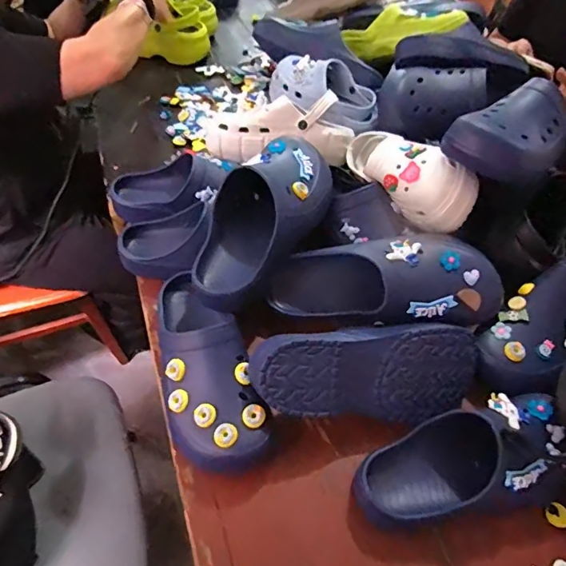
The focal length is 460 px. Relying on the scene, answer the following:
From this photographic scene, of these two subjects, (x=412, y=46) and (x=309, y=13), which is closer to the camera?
(x=412, y=46)

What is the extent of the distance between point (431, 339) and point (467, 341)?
51 mm

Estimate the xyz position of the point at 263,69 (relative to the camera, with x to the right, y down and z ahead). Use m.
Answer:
(-0.045, -0.490, 1.059)

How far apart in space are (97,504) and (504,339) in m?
0.717

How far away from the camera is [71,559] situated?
29.47 inches

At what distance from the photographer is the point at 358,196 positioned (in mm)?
679

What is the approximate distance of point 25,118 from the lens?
0.947 m

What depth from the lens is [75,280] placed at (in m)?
1.226

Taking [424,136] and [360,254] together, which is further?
[424,136]

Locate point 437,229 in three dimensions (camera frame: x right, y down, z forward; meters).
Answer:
(0.212, -0.074, 0.634)

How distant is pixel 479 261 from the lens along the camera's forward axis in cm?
59.3

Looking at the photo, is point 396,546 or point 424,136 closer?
point 396,546

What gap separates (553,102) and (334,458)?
1.858ft

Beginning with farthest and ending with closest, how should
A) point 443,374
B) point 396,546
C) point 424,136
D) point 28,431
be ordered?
point 28,431 → point 424,136 → point 443,374 → point 396,546

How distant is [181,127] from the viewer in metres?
0.916

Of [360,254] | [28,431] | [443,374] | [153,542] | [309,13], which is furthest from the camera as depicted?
[153,542]

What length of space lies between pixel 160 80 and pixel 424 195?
700 millimetres

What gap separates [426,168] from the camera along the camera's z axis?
2.084ft

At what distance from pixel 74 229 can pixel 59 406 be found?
16.95 inches

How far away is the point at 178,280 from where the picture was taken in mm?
652

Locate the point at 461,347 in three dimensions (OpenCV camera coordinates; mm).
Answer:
(212, 76, 547)

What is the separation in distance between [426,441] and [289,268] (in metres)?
0.275

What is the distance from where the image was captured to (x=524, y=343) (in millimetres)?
565
